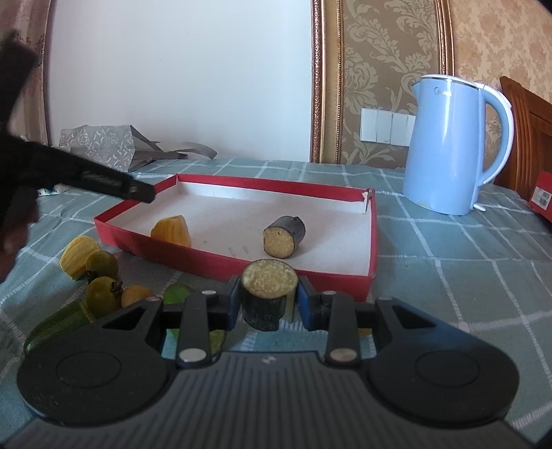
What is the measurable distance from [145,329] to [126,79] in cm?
101.1

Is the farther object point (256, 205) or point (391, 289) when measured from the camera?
point (256, 205)

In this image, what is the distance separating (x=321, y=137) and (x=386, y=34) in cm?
35.7

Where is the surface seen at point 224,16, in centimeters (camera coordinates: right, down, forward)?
(-13.8, -63.7, 61.5)

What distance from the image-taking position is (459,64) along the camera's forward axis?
505mm

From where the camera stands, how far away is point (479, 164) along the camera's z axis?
0.320 m

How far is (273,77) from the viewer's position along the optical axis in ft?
2.246

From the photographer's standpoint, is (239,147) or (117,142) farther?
(239,147)

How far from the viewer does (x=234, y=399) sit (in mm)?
43

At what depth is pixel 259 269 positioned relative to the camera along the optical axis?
12.6 cm

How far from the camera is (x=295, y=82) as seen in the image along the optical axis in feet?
2.232

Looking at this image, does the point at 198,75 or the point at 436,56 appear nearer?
the point at 436,56

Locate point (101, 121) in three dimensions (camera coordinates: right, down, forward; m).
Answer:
(-0.679, -0.396, 0.837)

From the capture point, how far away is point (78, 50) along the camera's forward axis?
70.8cm

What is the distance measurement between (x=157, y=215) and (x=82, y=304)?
21.6 centimetres

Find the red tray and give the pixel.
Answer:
(371, 238)

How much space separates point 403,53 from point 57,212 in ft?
2.916

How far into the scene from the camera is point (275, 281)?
0.395ft
